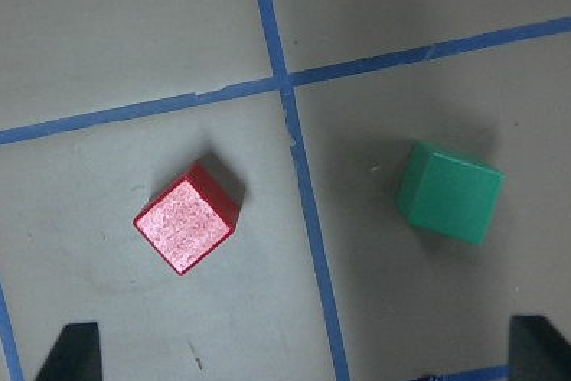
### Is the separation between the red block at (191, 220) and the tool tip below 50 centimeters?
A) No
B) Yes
B

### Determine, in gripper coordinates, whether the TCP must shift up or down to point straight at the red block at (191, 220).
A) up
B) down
B

